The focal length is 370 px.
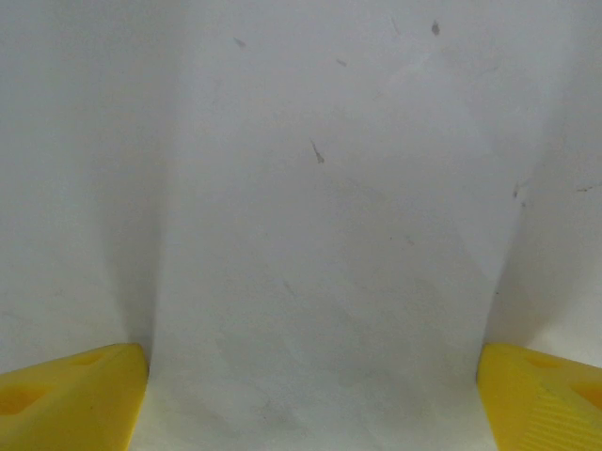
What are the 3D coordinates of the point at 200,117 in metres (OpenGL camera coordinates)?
(-0.024, 0.025, -0.085)

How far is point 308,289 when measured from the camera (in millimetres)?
90

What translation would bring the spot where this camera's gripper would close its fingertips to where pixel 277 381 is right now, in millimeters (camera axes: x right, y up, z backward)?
(-8, -4, -1)

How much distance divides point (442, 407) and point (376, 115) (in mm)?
75

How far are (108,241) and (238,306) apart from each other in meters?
0.035

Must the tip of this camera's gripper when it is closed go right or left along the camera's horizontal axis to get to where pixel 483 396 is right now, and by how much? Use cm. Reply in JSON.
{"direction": "right", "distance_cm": 4.3}

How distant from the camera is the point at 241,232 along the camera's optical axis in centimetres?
8.8

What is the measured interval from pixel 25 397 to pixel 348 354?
0.069 m

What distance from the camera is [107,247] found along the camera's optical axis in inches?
3.53

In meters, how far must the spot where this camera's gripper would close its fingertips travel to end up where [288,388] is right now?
0.009

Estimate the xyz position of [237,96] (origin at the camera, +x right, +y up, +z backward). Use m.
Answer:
(-0.016, 0.030, -0.084)

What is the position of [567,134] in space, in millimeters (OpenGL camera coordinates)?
(60, 21, -84)

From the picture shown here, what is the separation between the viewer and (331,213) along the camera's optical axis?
0.287 feet

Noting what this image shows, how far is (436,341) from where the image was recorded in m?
0.091

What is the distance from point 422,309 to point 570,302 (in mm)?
36

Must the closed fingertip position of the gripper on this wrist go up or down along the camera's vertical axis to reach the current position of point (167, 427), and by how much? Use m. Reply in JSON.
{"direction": "down", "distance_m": 0.018}

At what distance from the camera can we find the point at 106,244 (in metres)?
0.090

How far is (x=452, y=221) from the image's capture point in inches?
3.42

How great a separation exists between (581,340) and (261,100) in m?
0.097

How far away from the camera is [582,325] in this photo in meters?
0.090

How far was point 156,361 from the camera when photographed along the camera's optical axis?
9.4cm

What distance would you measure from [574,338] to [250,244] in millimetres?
83
